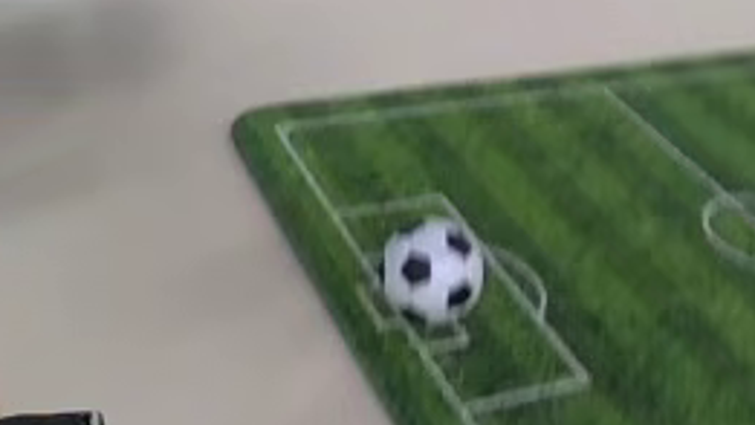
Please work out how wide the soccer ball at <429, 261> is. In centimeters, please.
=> 2.2 cm
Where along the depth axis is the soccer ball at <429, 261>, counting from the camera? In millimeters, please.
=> 239 mm
